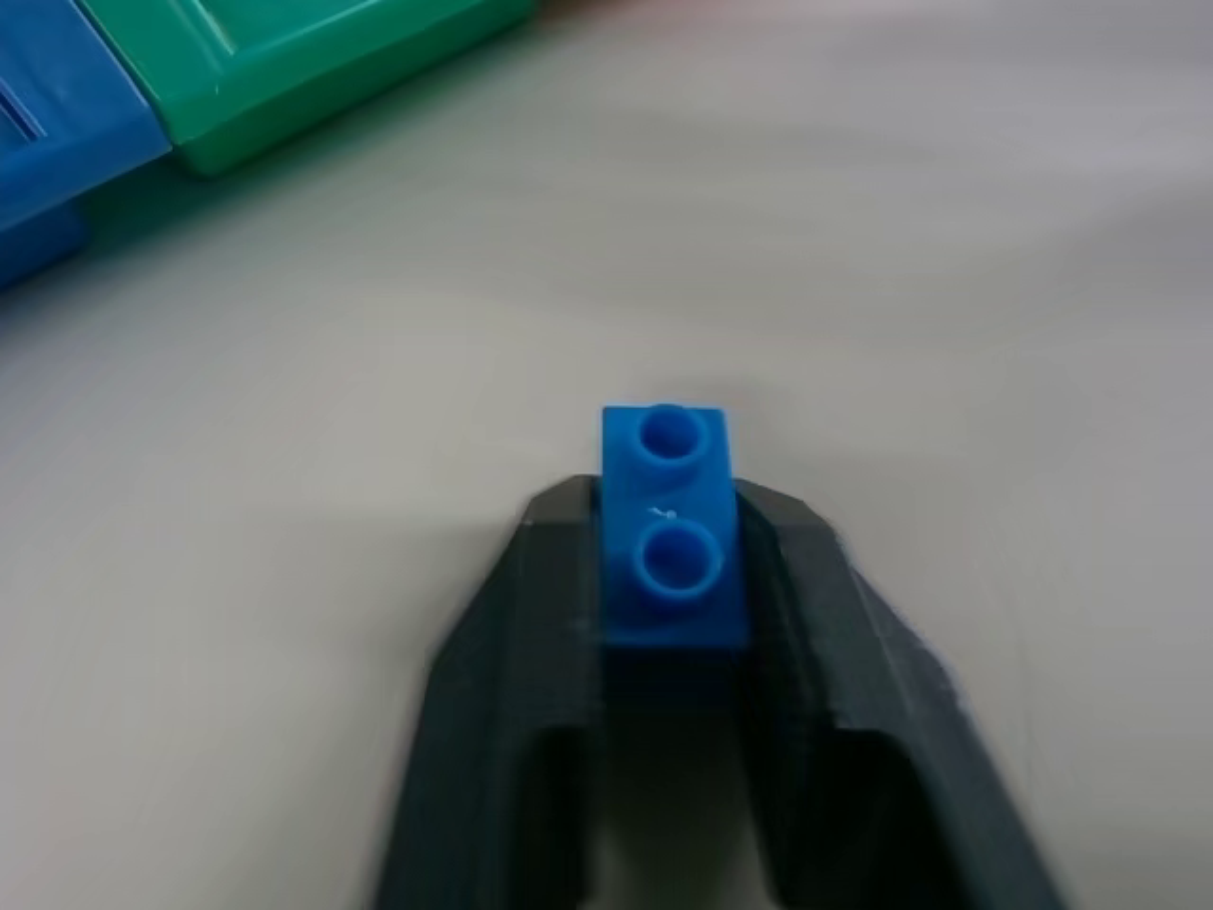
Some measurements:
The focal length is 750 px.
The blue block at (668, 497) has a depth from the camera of 3 inches.
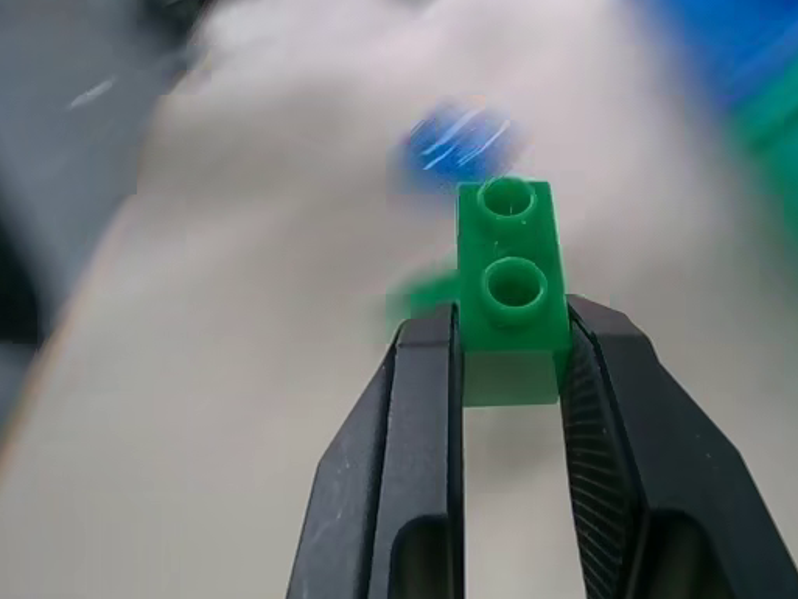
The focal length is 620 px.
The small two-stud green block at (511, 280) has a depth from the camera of 4 inches.
